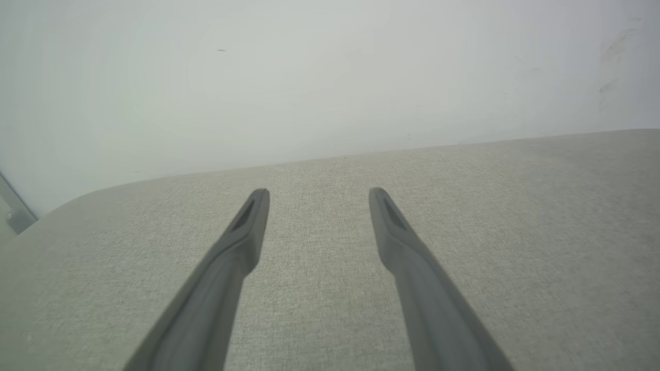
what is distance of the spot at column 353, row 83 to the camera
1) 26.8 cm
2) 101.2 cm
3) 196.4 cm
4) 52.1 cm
4)
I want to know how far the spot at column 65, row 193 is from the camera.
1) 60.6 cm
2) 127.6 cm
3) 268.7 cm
1)
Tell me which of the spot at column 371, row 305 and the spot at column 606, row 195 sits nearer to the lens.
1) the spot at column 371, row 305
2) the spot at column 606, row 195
1)
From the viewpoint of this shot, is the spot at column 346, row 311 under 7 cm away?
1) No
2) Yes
1)
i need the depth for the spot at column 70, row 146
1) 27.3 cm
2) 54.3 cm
2)
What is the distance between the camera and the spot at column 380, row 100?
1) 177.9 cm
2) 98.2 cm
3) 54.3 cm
3)
